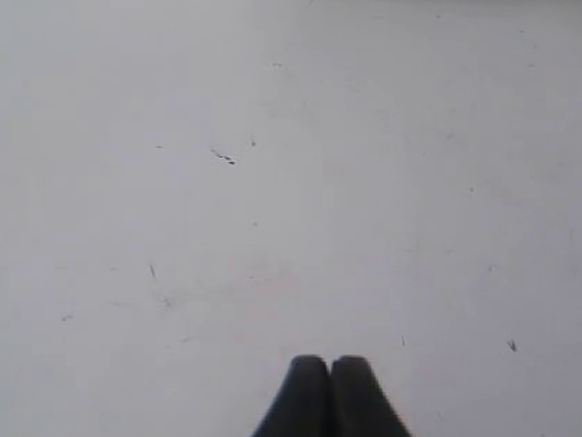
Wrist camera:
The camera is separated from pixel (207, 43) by 376 mm.
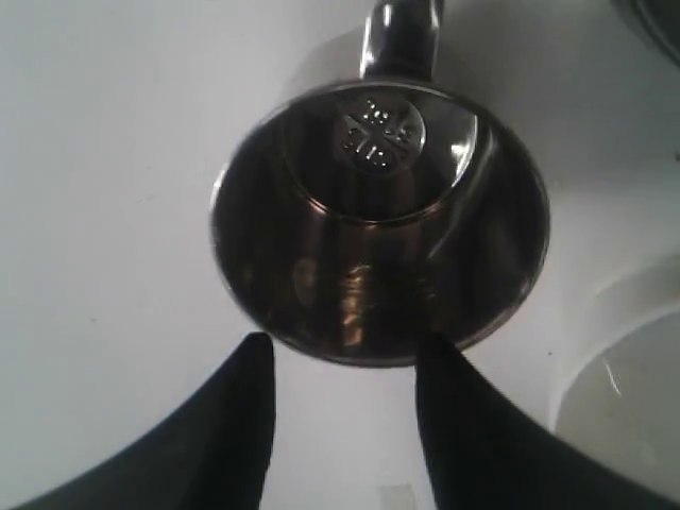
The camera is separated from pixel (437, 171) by 190 mm.
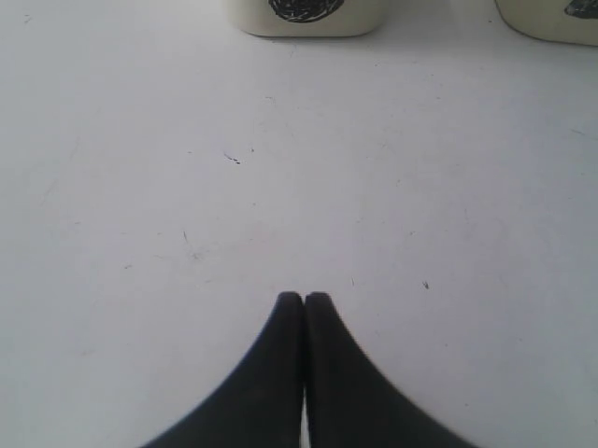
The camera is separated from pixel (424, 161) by 326 mm.
